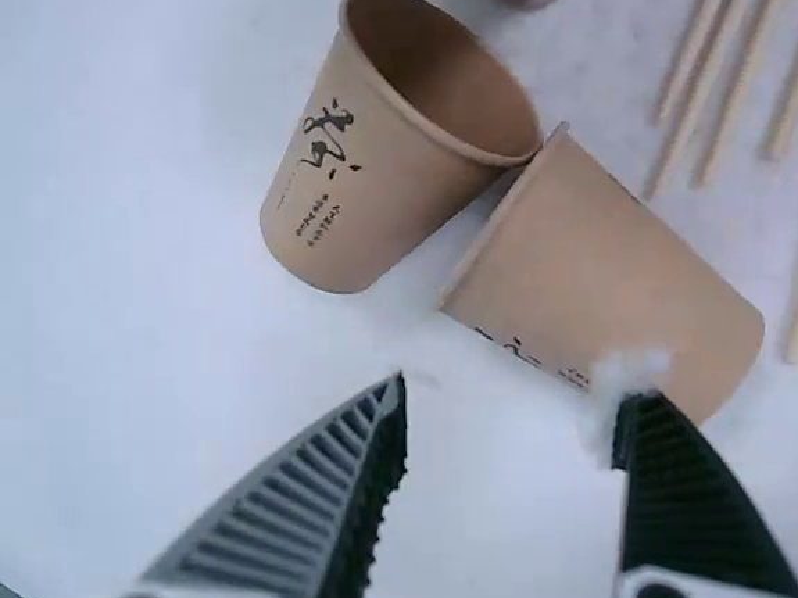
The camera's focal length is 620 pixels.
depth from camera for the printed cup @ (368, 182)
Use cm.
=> 18.4
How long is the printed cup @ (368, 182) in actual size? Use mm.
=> 97
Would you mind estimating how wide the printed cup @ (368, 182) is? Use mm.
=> 59
